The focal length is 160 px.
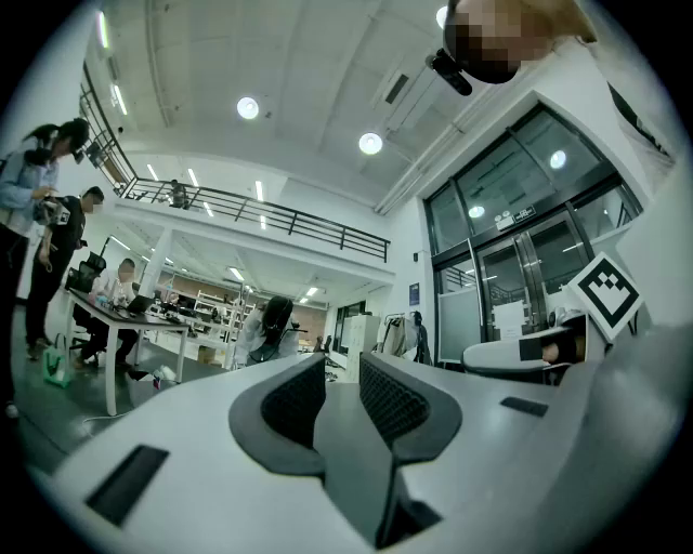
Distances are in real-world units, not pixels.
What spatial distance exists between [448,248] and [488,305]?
1531 millimetres

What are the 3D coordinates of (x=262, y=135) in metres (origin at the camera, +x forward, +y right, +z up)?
(3.540, -2.332, 3.938)

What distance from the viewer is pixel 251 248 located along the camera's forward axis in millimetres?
3060

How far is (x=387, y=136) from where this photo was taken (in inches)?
123.94

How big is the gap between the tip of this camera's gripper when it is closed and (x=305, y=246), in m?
3.484

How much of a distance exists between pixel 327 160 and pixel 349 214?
5.999ft

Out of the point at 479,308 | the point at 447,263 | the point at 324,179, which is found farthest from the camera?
the point at 324,179

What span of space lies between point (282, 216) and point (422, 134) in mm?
3858

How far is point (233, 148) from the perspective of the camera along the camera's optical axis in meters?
3.374

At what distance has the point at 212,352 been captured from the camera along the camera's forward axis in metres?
2.483

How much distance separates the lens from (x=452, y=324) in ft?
8.683

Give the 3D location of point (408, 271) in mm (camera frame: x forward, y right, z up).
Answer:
(3636, 1457, 85)

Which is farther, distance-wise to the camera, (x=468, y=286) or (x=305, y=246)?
(x=305, y=246)

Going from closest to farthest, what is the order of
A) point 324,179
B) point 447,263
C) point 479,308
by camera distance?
1. point 479,308
2. point 447,263
3. point 324,179

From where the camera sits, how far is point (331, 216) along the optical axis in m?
4.262

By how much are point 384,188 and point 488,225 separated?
3.389 meters

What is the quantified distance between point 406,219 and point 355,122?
2811 mm

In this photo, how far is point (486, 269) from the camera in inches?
86.43

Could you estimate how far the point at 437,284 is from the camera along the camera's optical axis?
10.437ft

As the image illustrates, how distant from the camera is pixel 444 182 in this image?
3.332 metres

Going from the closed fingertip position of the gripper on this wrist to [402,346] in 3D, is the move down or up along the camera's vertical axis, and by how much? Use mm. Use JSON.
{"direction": "down", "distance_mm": 1198}

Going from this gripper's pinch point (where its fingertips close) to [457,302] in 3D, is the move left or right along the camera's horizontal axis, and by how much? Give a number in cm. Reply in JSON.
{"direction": "right", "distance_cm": 204.1}

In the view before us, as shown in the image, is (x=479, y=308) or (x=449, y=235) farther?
(x=449, y=235)

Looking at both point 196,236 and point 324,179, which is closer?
point 196,236

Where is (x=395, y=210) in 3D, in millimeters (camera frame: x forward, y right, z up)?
(4707, 1536, 1960)

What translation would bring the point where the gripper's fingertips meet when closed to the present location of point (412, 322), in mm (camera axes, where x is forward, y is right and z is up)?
(2640, 1179, -807)

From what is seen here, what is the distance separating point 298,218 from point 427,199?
134.42 inches
